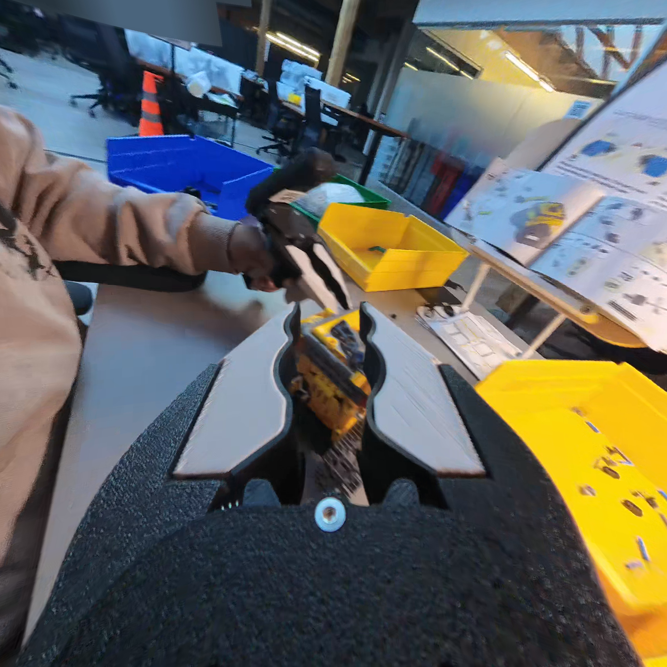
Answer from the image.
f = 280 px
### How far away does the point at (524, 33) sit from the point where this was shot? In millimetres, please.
3670 mm

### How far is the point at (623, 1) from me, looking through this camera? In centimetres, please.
271.6 cm

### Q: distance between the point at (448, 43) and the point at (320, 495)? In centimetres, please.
665.5 cm

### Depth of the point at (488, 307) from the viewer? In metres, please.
2.526 m

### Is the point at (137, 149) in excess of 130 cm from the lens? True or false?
false

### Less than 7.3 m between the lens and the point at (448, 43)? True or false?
true

